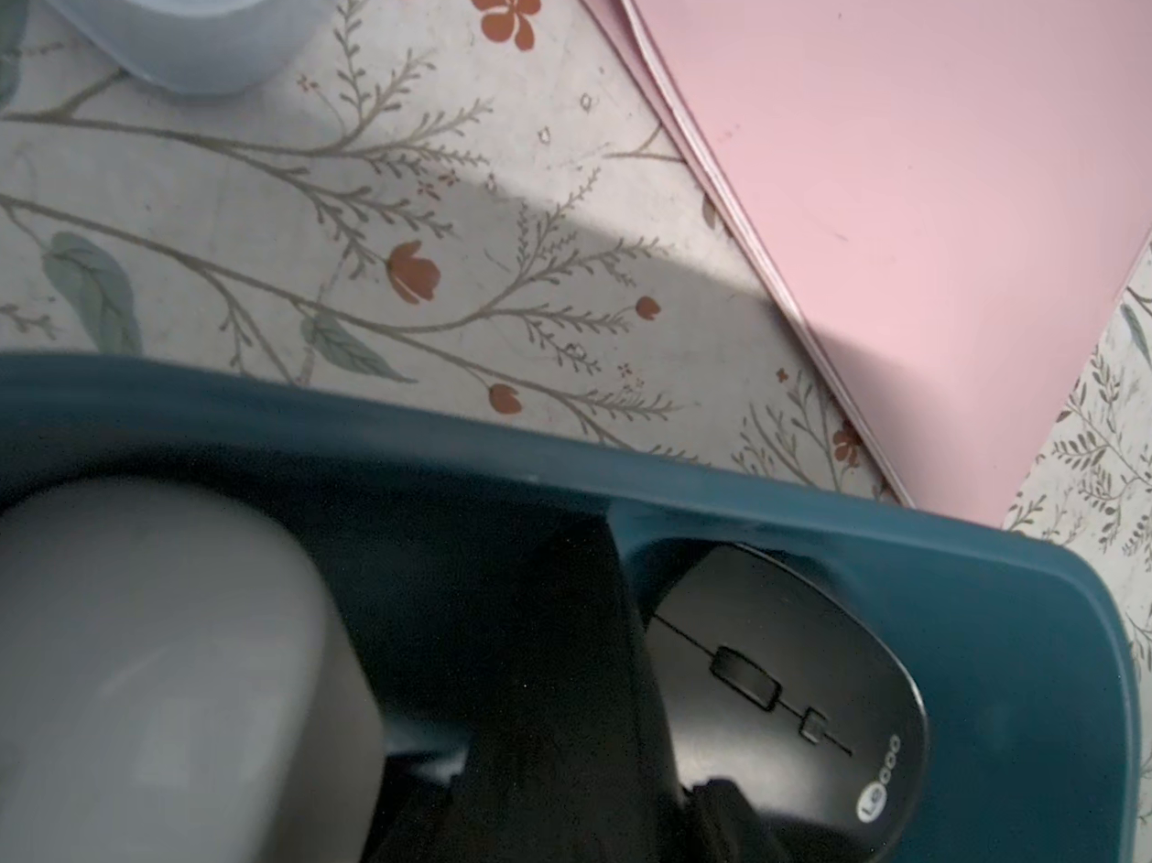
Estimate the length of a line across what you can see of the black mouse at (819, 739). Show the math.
Actual size ~ 7.3 cm
Edges: (655, 611), (911, 811)
Size in the image = sqrt((911 - 655)**2 + (811 - 611)**2) = 325 px
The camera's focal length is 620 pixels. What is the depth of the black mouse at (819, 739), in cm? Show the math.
Distance from the camera = focal length * actual size / size in the image = 620 * 7.3 / 325 = 13.9 cm
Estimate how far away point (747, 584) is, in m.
0.139
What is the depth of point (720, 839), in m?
0.078
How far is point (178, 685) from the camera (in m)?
0.070
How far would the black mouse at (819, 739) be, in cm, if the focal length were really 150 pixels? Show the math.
Distance from the camera = focal length * actual size / size in the image = 150 * 7.3 / 325 = 3.4 cm
